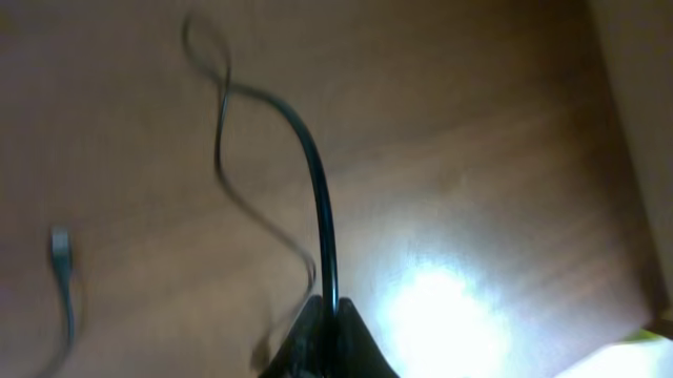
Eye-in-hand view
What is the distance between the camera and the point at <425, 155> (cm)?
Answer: 41.5 cm
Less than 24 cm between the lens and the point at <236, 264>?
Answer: No
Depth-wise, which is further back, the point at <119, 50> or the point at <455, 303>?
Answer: The point at <455, 303>
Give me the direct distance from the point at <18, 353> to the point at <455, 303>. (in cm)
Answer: 45.8 cm
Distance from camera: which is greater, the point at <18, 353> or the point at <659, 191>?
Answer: The point at <659, 191>
